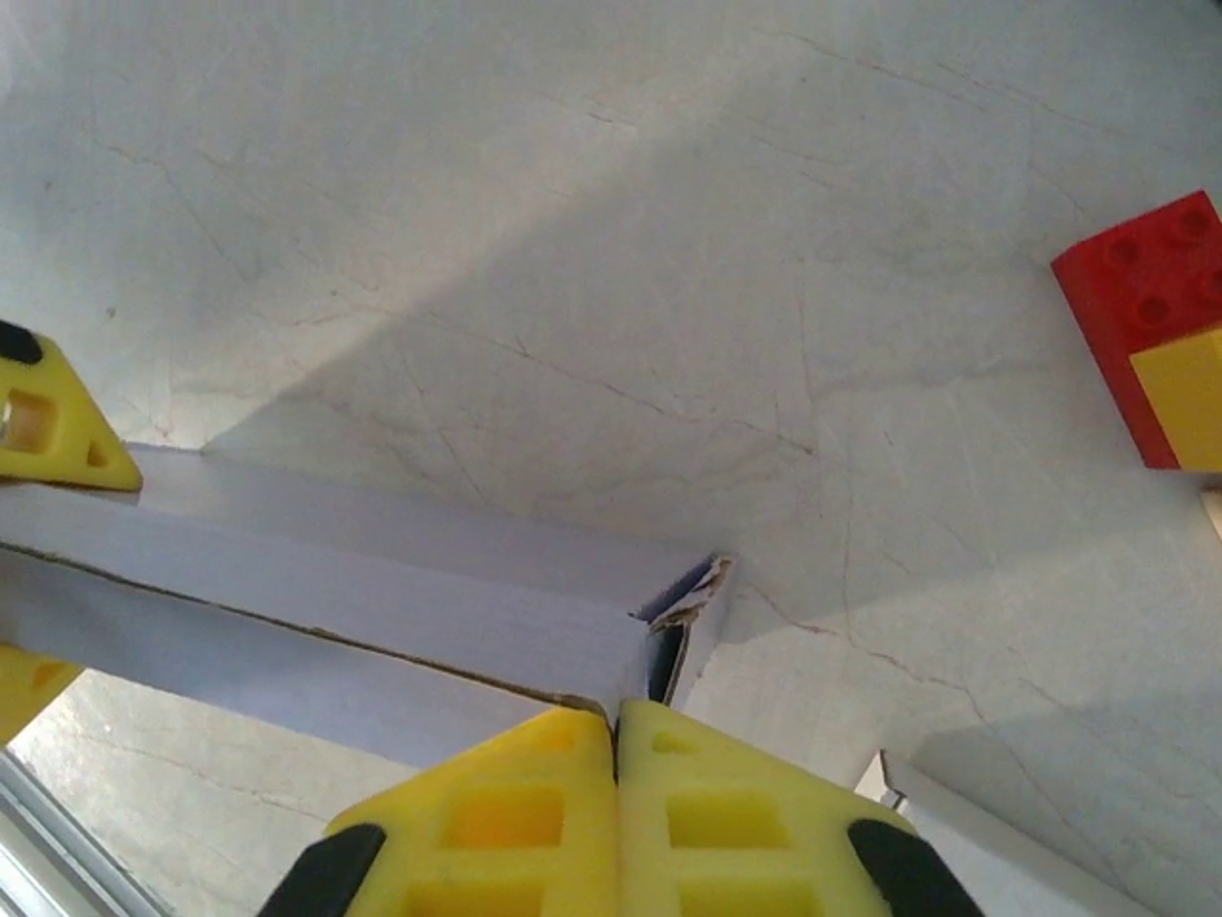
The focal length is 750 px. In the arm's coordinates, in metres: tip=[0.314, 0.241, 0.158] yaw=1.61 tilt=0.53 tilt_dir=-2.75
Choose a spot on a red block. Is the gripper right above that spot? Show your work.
Red block: at (1142, 281)
Going straight down, the gripper lands at: (706, 588)
Gap right in the picture ~ 0.113 m
Gap up in the picture ~ 0.082 m
Picture right, in the arm's axes = (cos(yaw), sin(yaw)) = (cos(1.61), sin(1.61)) = (-0.039, 0.999)
Picture up, in the arm's axes = (-sin(yaw), cos(yaw)) = (-0.999, -0.039)
Move = gap right * picture right + gap up * picture up = 0.113 * (-0.039, 0.999) + 0.082 * (-0.999, -0.039) = (-0.086, 0.110) m
New position = tip + move = (0.314, 0.241) + (-0.086, 0.110) = (0.228, 0.351) m
Length of the move = sqrt((-0.086)**2 + 0.110**2) = 0.140 m
Lined up (within 0.02 m)? 0.140 >= 0.02, so no
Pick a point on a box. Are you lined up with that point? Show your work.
Box: at (392, 625)
Going straight down, the gripper lands at: (706, 588)
Gap right in the picture ~ -0.032 m
Gap up in the picture ~ 0.013 m, after correcting for the viewing angle (in raw pixels, the point is below the landing spot)
Picture right, in the arm's axes = (cos(yaw), sin(yaw)) = (cos(1.61), sin(1.61)) = (-0.039, 0.999)
Picture up, in the arm's axes = (-sin(yaw), cos(yaw)) = (-0.999, -0.039)
Move = gap right * picture right + gap up * picture up = -0.032 * (-0.039, 0.999) + 0.013 * (-0.999, -0.039) = (-0.012, -0.032) m
New position = tip + move = (0.314, 0.241) + (-0.012, -0.032) = (0.302, 0.209) m
Length of the move = sqrt((-0.012)**2 + (-0.032)**2) = 0.034 m
Lined up (within 0.02 m)? 0.034 >= 0.02, so no
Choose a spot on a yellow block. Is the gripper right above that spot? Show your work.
Yellow block: at (1180, 371)
Going straight down, the gripper lands at: (706, 588)
Gap right in the picture ~ 0.112 m
Gap up in the picture ~ 0.057 m
Picture right, in the arm's axes = (cos(yaw), sin(yaw)) = (cos(1.61), sin(1.61)) = (-0.039, 0.999)
Picture up, in the arm's axes = (-sin(yaw), cos(yaw)) = (-0.999, -0.039)
Move = gap right * picture right + gap up * picture up = 0.112 * (-0.039, 0.999) + 0.057 * (-0.999, -0.039) = (-0.061, 0.110) m
New position = tip + move = (0.314, 0.241) + (-0.061, 0.110) = (0.253, 0.351) m
Length of the move = sqrt((-0.061)**2 + 0.110**2) = 0.126 m
Lined up (within 0.02 m)? 0.126 >= 0.02, so no
